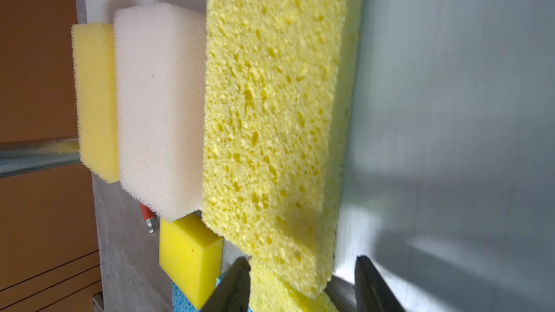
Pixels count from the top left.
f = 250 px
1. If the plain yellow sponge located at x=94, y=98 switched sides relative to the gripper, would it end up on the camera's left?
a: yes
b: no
b
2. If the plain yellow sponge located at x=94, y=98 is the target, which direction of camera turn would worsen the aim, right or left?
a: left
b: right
b
